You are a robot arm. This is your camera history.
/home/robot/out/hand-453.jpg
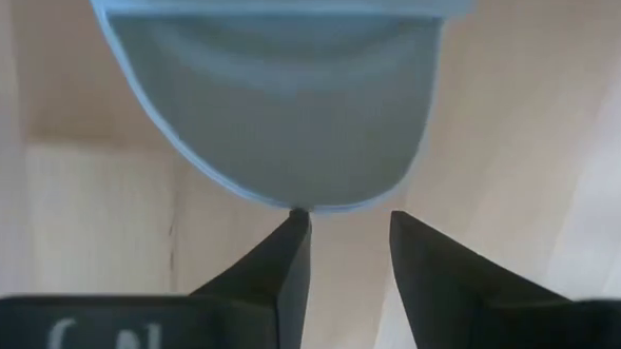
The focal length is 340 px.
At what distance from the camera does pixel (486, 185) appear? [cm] 16
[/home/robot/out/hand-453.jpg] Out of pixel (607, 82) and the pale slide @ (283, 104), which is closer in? pale slide @ (283, 104)
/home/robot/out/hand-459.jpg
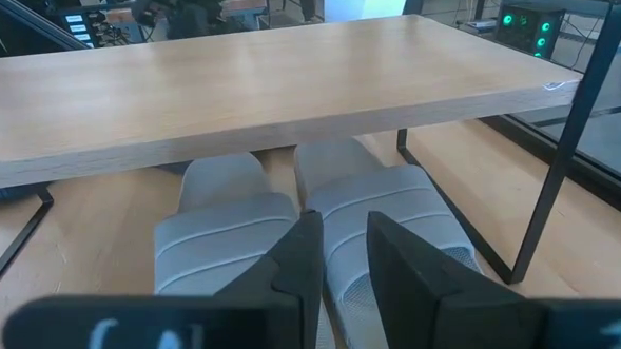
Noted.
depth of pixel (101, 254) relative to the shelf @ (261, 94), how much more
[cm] 12
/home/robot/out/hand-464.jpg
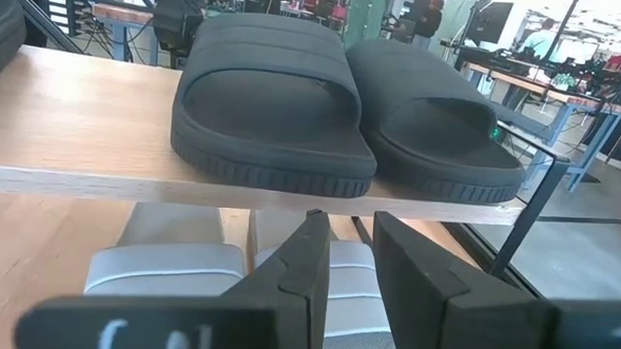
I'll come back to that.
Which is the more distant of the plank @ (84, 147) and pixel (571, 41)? pixel (571, 41)
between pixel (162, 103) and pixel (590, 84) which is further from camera pixel (590, 84)
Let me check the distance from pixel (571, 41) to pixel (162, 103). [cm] 329
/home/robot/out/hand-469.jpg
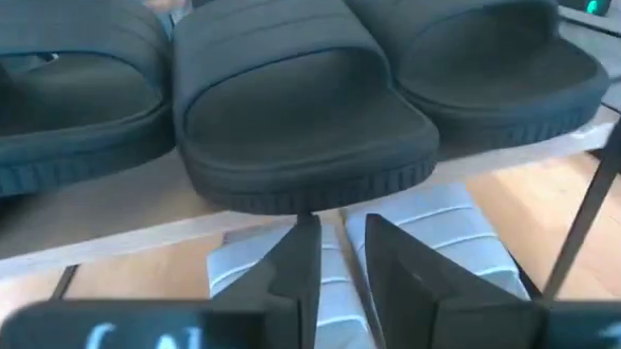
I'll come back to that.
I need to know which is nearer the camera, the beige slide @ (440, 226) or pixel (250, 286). pixel (250, 286)
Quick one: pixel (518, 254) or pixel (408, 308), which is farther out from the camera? pixel (518, 254)
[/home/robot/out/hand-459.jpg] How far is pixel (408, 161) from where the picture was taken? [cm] 37
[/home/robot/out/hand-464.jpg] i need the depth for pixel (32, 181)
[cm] 13
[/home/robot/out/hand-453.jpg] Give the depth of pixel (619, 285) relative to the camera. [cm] 20
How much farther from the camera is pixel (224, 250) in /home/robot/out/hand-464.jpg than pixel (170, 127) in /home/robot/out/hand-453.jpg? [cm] 12
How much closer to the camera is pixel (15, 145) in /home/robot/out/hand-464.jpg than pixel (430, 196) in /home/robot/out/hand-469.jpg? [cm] 10
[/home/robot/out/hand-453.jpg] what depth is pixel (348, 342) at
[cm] 17
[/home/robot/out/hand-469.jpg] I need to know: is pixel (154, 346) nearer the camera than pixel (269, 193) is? Yes.
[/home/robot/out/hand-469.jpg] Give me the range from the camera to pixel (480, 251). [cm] 21
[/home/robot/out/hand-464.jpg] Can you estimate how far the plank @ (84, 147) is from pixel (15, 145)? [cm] 2
